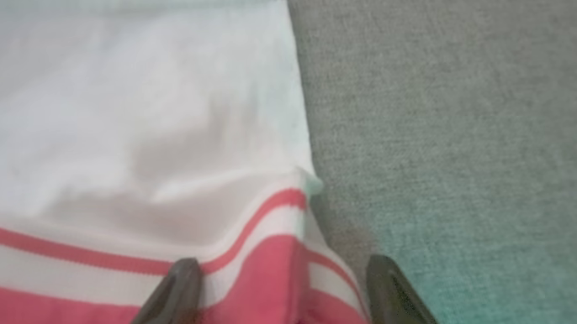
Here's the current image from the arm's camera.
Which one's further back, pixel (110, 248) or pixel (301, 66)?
Pixel (301, 66) sits farther back.
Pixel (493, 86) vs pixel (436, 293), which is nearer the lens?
Pixel (436, 293), I think.
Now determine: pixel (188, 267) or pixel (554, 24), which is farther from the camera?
Pixel (554, 24) is deeper.
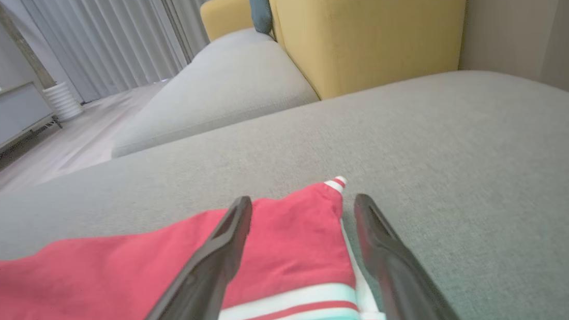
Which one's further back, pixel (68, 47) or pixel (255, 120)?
Pixel (68, 47) sits farther back.
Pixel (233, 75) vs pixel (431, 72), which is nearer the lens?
Pixel (431, 72), I think.
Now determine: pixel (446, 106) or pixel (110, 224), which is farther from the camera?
Pixel (446, 106) is deeper.
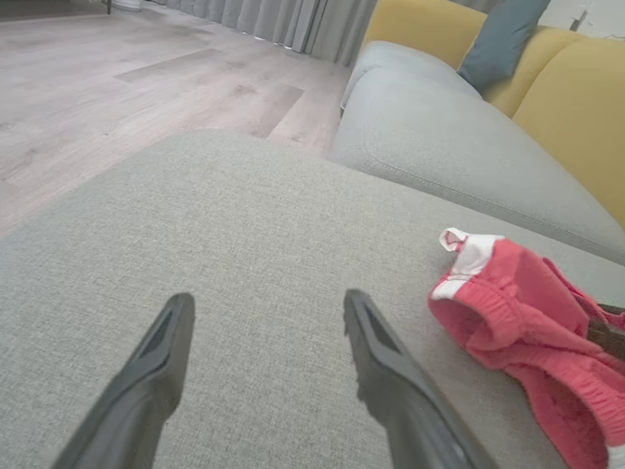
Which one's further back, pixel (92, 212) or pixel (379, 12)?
Pixel (379, 12) sits farther back.
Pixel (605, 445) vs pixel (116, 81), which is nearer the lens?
Pixel (605, 445), I think.
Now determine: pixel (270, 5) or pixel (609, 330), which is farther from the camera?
Pixel (270, 5) is deeper.
